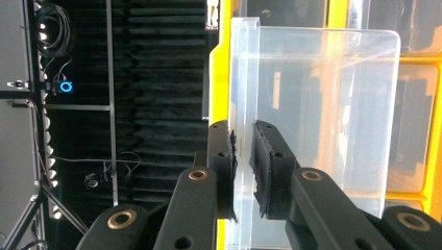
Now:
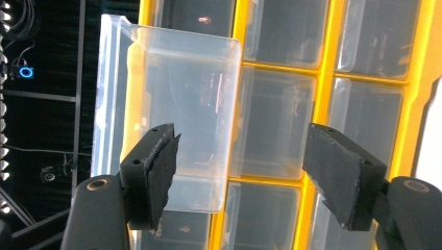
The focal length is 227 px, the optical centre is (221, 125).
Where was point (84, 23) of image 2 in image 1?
[111, 33]
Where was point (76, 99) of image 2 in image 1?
[110, 107]
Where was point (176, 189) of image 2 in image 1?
hidden
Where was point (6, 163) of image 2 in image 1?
[54, 172]
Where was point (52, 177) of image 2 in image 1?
[95, 183]
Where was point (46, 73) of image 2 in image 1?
[81, 85]
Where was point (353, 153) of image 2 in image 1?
on the gripper
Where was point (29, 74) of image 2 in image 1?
[69, 88]
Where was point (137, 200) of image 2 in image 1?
on the gripper
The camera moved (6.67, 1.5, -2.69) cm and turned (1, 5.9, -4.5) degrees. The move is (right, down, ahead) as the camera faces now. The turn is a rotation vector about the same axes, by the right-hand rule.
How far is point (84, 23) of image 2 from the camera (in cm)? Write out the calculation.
Match in image 1: (111, 33)
Lens distortion: small
Without the rotation = (111, 33) rotated by (-1, -5.9, 4.5) degrees = (90, 23)
Disparity in x = 90 − 84 = 6 px, too small to triangulate
Depth by eye ≈ 191.2 cm
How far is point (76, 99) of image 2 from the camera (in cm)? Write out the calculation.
Match in image 1: (110, 107)
Lens distortion: small
Without the rotation = (110, 107) rotated by (-1, -5.9, 4.5) degrees = (81, 100)
Disparity in x = 81 − 76 = 5 px, too small to triangulate
Depth by eye ≈ 199.0 cm
